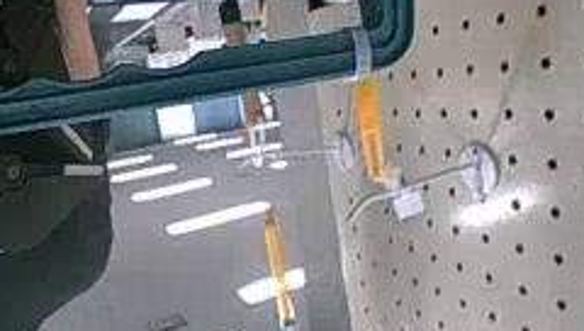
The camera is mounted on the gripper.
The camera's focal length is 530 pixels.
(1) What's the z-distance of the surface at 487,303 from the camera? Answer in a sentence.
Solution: The surface at 487,303 is at a depth of 0.37 meters.
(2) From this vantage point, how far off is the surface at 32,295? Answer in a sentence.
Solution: The depth of the surface at 32,295 is 1.06 meters.
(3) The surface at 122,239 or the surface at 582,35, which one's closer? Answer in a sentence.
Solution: Of the surface at 582,35 and the surface at 122,239, the camera is closer to the surface at 582,35.
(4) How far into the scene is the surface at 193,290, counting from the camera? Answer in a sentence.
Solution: The camera depth at the surface at 193,290 is 3.93 meters.
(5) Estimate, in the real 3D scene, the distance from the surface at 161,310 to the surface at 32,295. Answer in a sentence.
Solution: The direct distance between the surface at 161,310 and the surface at 32,295 works out to 2.88 meters.
